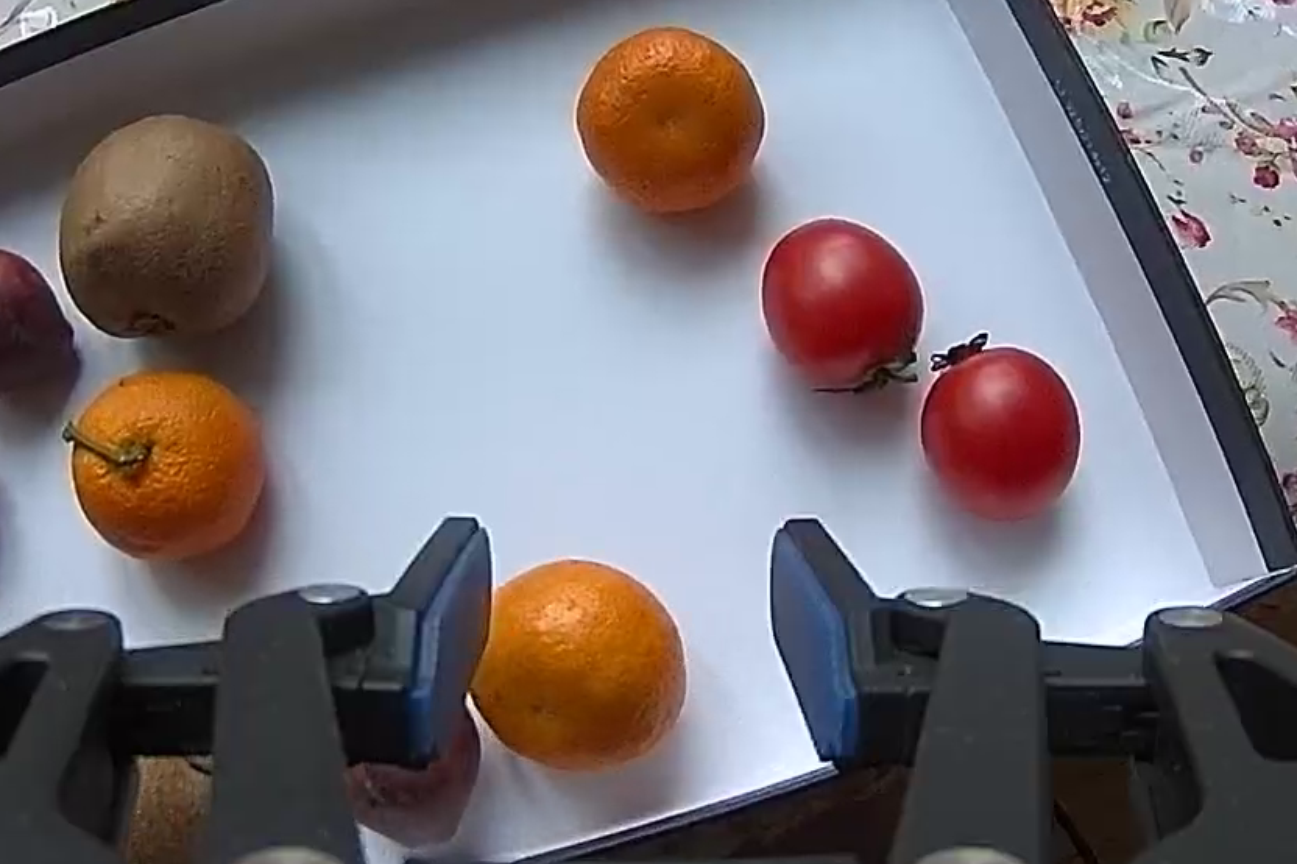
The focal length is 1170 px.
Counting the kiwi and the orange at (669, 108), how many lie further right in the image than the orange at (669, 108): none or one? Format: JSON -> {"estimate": "none"}
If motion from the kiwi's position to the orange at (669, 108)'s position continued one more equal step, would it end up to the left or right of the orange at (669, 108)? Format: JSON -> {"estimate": "right"}
